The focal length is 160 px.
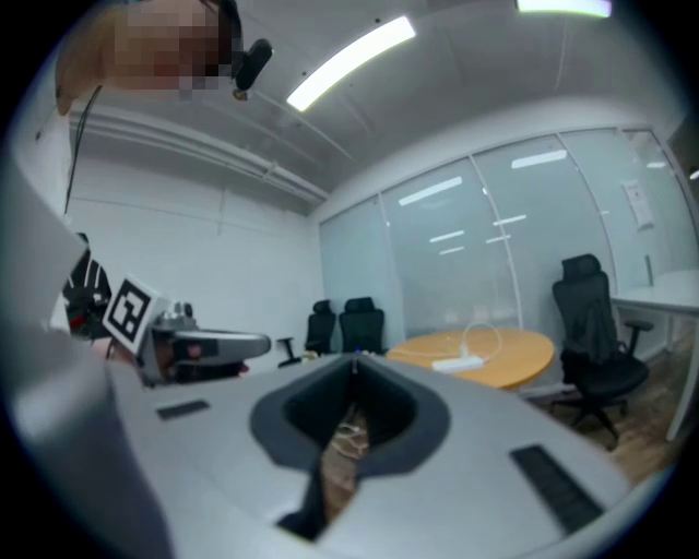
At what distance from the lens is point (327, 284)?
2277 mm

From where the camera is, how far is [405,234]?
1.63 meters

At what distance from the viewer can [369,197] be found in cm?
190.6

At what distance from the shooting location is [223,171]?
5.331ft

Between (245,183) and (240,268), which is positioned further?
(245,183)

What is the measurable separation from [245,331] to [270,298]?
0.48 m

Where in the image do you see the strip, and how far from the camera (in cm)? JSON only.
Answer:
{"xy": [458, 364], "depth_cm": 59.4}

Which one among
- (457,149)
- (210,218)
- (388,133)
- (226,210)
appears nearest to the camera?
(457,149)

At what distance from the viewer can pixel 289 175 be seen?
1812mm

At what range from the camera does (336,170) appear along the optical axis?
2.34 m

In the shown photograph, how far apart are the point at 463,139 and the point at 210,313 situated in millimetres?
3158

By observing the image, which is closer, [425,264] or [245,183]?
[425,264]

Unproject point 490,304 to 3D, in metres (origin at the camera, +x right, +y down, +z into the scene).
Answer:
(1.138, 0.241, 1.114)

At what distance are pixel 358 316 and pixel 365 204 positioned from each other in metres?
1.35

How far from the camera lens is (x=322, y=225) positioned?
241.4 cm

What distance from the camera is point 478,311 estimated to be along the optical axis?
46.06 inches

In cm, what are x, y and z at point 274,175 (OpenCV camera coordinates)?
(-98.0, -124.9, 175.8)

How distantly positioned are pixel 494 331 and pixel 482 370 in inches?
28.24
